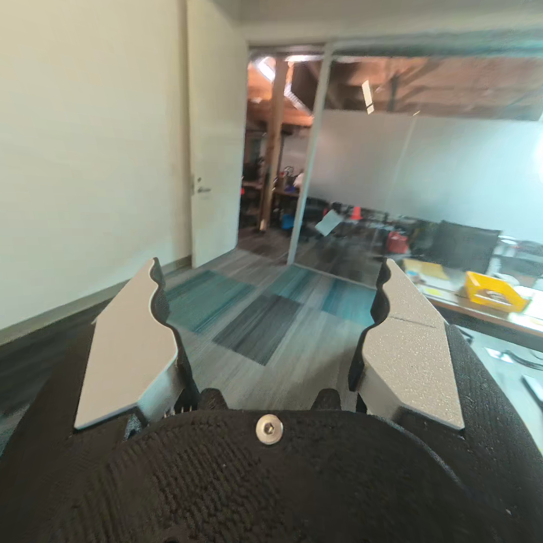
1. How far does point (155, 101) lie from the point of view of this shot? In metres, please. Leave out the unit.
1.88
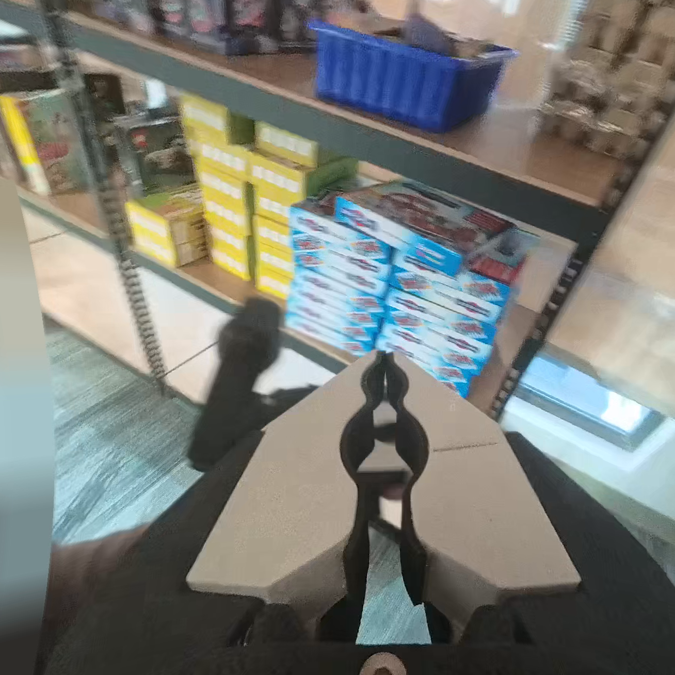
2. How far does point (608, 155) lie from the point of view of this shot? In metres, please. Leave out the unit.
0.78
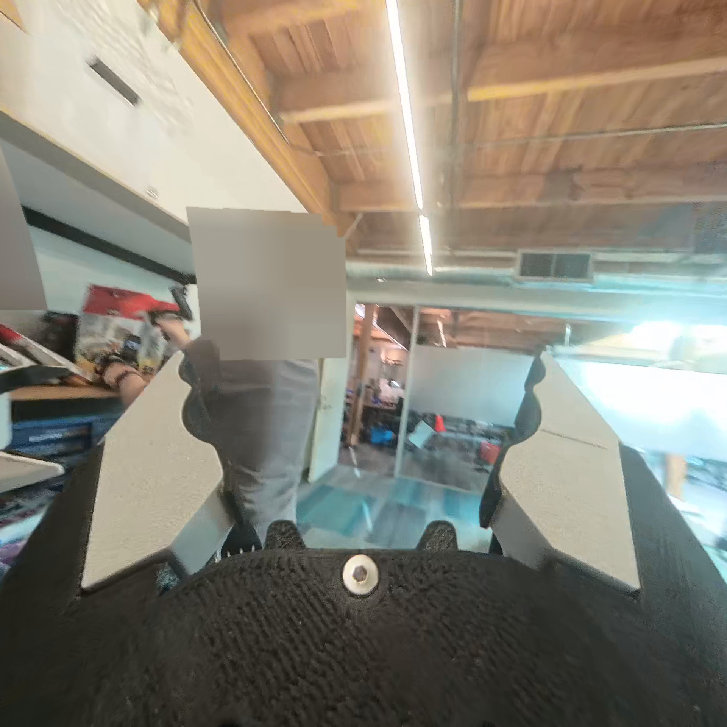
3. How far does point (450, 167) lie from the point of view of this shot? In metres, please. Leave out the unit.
2.94
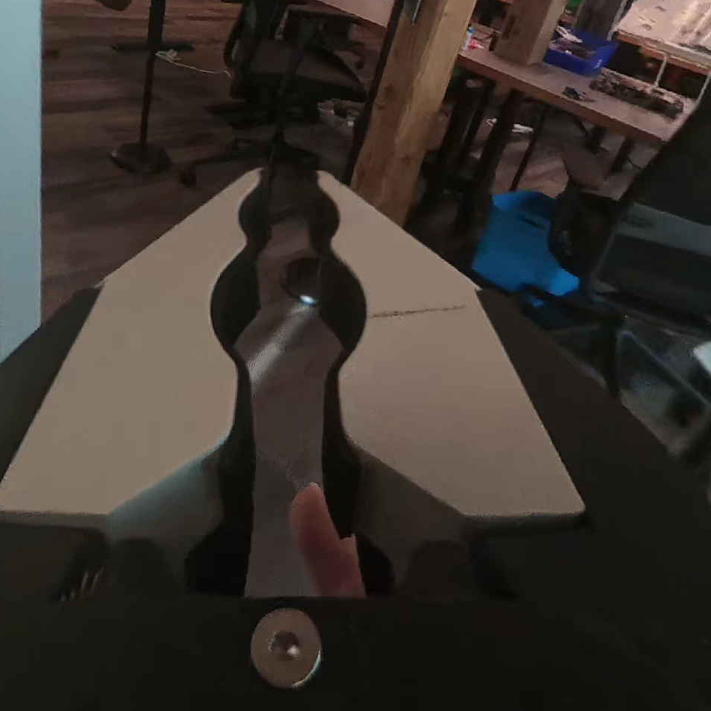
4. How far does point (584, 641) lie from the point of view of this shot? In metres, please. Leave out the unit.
0.06
